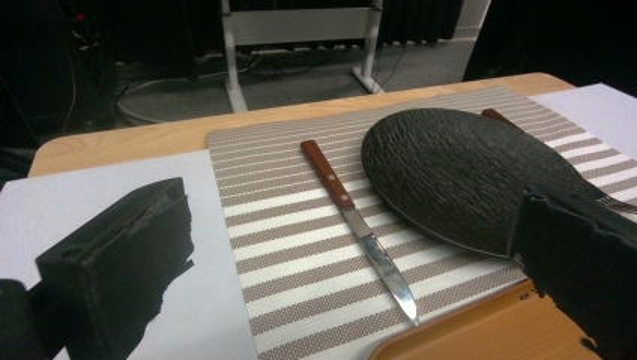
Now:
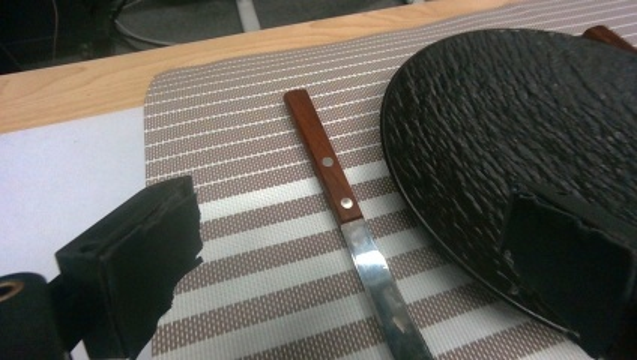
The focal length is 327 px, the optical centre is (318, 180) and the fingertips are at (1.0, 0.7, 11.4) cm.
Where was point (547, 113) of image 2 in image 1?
[459, 154]
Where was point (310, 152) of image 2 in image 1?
[319, 173]
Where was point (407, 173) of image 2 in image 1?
[379, 180]
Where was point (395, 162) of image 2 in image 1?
[372, 175]
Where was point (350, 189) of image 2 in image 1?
[346, 192]
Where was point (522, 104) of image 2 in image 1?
[444, 149]
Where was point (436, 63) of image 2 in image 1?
[392, 126]
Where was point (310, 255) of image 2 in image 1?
[323, 227]
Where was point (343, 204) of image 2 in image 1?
[342, 198]
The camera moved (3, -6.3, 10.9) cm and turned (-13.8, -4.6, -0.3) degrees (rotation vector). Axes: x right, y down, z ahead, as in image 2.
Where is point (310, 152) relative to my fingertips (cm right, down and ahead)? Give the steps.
Same point in image 1: (319, 173)
Lens distortion: small
Corrected for the turn = (319, 173) rotated by (13.8, 4.6, 0.3) degrees = (346, 92)
Disparity in y = 92 - 152 = -60 px
Pixels from centre = 92 - 180 = -88 px
Depth = (focal length · move down - pixels from centre · move ahead) / disparity = (327 · (-6.3) - (-88) · 10.9) / (-60) = (-2060.1 - (-959.2)) / (-60) = -1100.9 / (-60) = 18.3 cm
Right of the camera = (x - centre x) · depth / focal length = (310 - 318) · 18.3 / 327 = -0.4 cm
Down from the camera = (y - centre y) · depth / focal length = (152 - 180) · 18.3 / 327 = -1.6 cm
Offset = (right, down, depth) - fingertips = (-0.4, -1.6, 18.3) - (1.0, 0.7, 11.4) = (-1.4, -2.3, 6.9) cm
If I closed now, would that point be between the fingertips? no
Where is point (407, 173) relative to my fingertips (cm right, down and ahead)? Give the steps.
Same point in image 1: (379, 180)
Lens distortion: small
Corrected for the turn = (379, 180) rotated by (13.8, 4.6, 0.3) degrees = (409, 99)
Disparity in y = 99 - 173 = -74 px
Pixels from centre = 99 - 180 = -81 px
Depth = (focal length · move down - pixels from centre · move ahead) / disparity = (327 · (-6.3) - (-81) · 10.9) / (-74) = (-2060.1 - (-882.9)) / (-74) = -1177.2 / (-74) = 15.9 cm
Right of the camera = (x - centre x) · depth / focal length = (407 - 318) · 15.9 / 327 = 4.3 cm
Down from the camera = (y - centre y) · depth / focal length = (173 - 180) · 15.9 / 327 = -0.3 cm
Offset = (right, down, depth) - fingertips = (4.3, -0.3, 15.9) - (1.0, 0.7, 11.4) = (3.3, -1.0, 4.5) cm
If I closed now, would that point be between the fingertips? no
